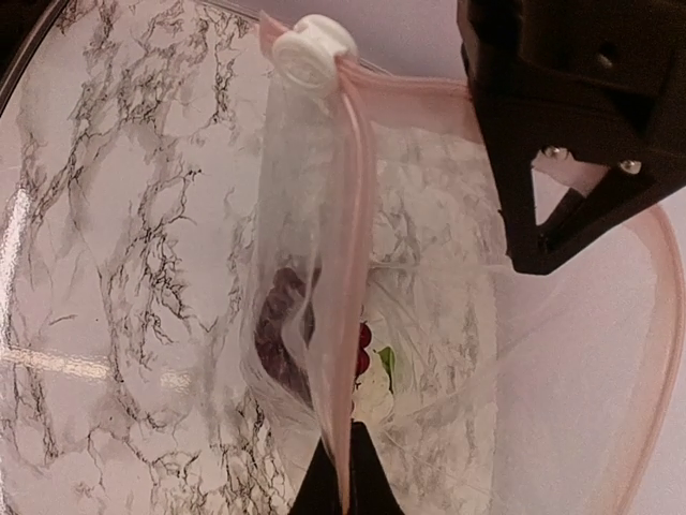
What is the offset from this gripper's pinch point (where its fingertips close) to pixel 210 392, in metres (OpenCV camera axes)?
(-0.114, 0.073, 0.214)

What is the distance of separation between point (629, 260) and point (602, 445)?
0.872 ft

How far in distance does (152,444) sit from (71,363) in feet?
0.326

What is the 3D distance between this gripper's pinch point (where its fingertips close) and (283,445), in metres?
0.279

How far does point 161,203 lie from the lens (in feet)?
1.055

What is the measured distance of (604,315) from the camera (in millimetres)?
428

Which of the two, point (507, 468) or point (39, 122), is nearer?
point (39, 122)

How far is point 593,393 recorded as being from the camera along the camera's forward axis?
413 millimetres

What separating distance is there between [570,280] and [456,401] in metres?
0.253

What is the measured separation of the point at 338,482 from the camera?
67 millimetres

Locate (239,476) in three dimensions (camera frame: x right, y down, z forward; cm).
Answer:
(-9.0, 21.1, 29.9)

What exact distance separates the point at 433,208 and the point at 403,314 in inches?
6.77

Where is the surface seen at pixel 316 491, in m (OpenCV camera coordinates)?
(-0.003, 0.047, 0.063)

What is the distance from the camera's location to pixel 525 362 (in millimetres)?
520

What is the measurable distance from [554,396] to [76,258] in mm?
628

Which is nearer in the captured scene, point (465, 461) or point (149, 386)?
point (149, 386)

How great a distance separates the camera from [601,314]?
16.99 inches

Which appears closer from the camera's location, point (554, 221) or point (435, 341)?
point (554, 221)

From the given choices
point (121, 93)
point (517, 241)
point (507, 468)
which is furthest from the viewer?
point (507, 468)

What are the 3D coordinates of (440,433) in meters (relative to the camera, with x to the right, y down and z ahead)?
(0.142, 0.240, 0.442)

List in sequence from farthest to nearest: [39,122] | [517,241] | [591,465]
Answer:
[591,465]
[39,122]
[517,241]

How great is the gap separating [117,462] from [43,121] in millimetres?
323

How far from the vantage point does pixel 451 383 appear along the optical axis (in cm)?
47.2

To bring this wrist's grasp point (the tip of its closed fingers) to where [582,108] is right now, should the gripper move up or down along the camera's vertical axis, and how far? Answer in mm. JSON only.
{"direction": "up", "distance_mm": 81}

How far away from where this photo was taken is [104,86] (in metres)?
0.307

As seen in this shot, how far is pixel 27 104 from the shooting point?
25.7cm

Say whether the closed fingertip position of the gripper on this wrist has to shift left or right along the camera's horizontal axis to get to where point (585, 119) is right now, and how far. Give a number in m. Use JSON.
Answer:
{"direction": "right", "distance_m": 0.051}
